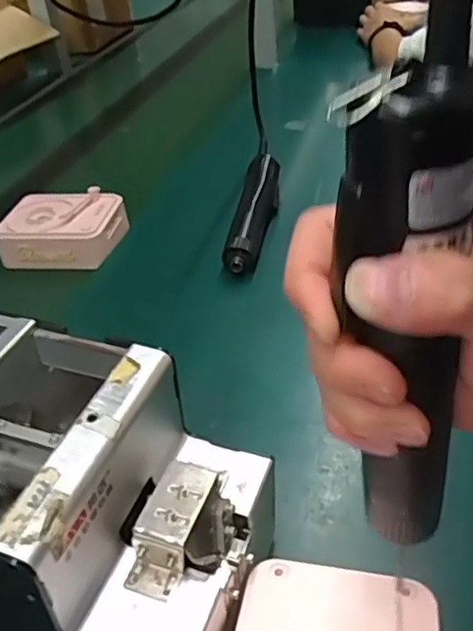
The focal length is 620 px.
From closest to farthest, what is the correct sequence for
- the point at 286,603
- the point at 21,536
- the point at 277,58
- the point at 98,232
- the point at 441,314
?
the point at 441,314
the point at 21,536
the point at 286,603
the point at 98,232
the point at 277,58

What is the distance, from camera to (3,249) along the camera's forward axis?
0.69 metres

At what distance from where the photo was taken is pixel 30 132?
1189 mm

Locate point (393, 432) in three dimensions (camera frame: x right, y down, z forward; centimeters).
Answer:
(5.4, 4.0, 21.3)

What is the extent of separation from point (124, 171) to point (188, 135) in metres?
0.15

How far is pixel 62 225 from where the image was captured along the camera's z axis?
677 millimetres

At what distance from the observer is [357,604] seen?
0.32m

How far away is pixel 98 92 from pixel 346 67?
1.656 feet

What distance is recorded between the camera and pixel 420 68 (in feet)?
0.52

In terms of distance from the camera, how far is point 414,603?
1.045 feet

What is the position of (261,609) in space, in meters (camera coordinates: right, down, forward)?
(0.013, 0.149, 0.323)

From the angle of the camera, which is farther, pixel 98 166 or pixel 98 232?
pixel 98 166

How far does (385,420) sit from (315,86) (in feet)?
3.57

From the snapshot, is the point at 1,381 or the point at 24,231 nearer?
the point at 1,381

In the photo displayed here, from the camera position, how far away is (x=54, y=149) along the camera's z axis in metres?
1.22

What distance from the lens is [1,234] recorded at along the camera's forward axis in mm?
679

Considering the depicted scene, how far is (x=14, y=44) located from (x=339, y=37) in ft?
2.06

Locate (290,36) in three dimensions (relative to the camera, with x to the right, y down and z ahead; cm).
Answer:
(10.1, -52.8, 113.0)

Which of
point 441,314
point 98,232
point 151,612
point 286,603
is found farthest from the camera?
point 98,232

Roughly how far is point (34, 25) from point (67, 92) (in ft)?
0.43

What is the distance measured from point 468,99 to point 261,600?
0.883ft

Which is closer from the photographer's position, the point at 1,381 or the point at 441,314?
the point at 441,314

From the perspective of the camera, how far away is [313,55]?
1.18 m
